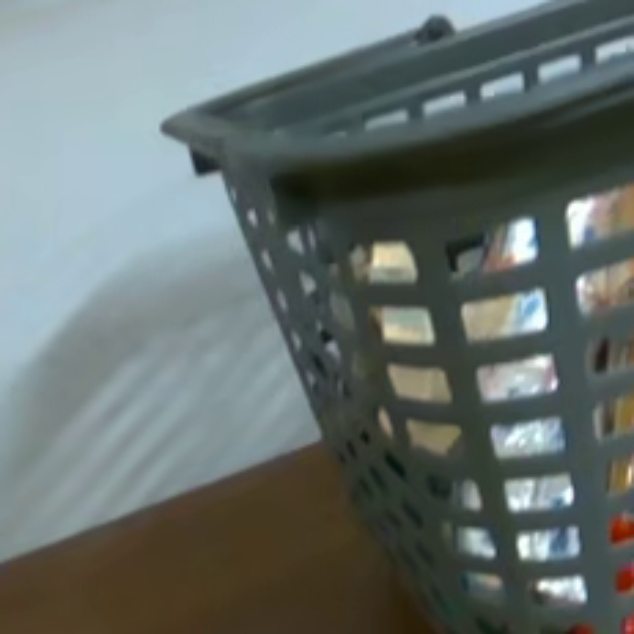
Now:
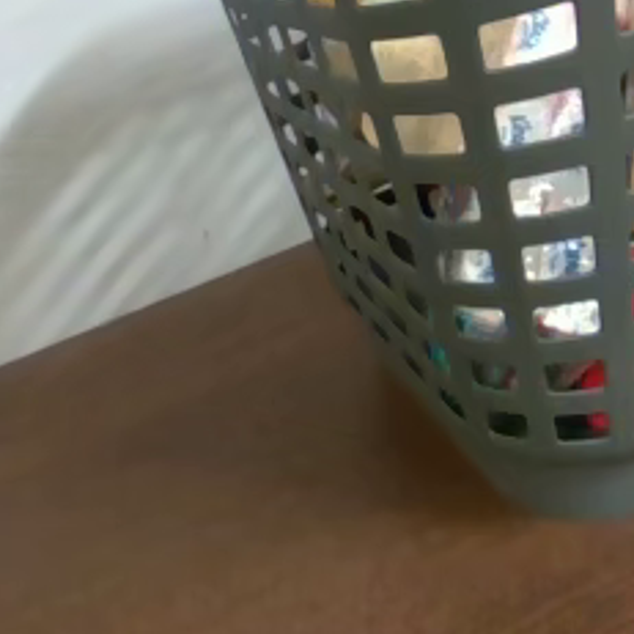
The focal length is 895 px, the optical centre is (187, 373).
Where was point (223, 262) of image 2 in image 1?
[244, 457]
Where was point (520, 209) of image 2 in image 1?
[514, 503]
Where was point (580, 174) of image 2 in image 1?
[564, 479]
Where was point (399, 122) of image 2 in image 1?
[410, 422]
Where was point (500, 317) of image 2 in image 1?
[500, 583]
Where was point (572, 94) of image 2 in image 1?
[556, 415]
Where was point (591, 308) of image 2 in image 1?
[579, 581]
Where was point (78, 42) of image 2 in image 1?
[119, 265]
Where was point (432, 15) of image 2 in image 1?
[439, 357]
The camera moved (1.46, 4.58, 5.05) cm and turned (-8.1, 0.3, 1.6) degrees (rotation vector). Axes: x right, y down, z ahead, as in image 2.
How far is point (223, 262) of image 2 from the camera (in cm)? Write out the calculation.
Same point in image 1: (244, 457)
Lens distortion: small
Corrected for the turn = (244, 457) rotated by (8.1, -0.3, -1.6) degrees = (240, 329)
Disparity in y = 329 − 262 = 67 px
Pixels from centre = 329 − 373 = -44 px
Depth = (focal length × move down − pixels from centre × move ahead) / disparity = (895 × 4.58 − (-44) × 5.05) / 67 = (4099.1 − (-222.2)) / 67 = 4321.3 / 67 = 64.5 cm
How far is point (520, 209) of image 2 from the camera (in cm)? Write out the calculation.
Same point in image 1: (514, 503)
Lens distortion: small
Corrected for the turn = (514, 503) rotated by (8.1, -0.3, -1.6) degrees = (507, 366)
Disparity in y = 366 − 209 = 157 px
Pixels from centre = 366 − 373 = -7 px
Depth = (focal length × move down − pixels from centre × move ahead) / disparity = (895 × 4.58 − (-7) × 5.05) / 157 = (4099.1 − (-35.35)) / 157 = 4134.45 / 157 = 26.3 cm
